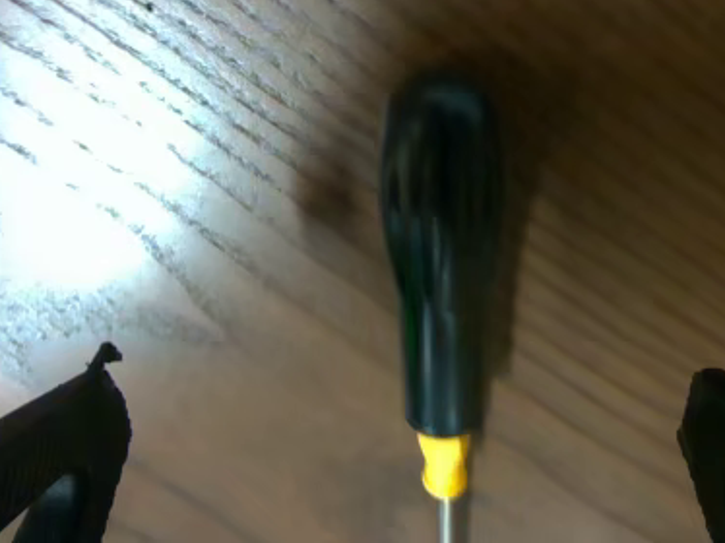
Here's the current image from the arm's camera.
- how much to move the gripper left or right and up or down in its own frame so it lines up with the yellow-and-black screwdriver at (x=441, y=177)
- right: 0.3 in / up: 1.1 in
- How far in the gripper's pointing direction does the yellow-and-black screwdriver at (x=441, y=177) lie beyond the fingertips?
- 1.1 in
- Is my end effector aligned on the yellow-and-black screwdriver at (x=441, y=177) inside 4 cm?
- yes
